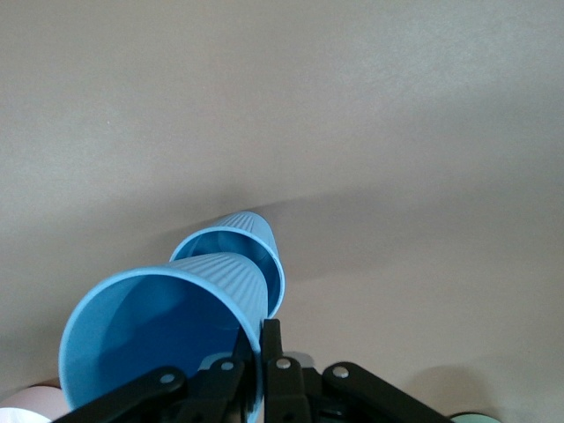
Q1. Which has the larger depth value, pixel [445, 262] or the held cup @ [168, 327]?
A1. It's pixel [445, 262].

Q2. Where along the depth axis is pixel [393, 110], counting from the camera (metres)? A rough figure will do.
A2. Maybe 0.30 metres.

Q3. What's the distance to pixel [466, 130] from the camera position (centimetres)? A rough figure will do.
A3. Approximately 31 centimetres.

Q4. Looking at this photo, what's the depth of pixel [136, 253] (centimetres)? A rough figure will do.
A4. 35 centimetres or so.

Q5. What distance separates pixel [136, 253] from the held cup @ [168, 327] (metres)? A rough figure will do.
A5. approx 0.18 metres

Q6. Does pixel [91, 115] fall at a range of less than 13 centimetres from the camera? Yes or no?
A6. No

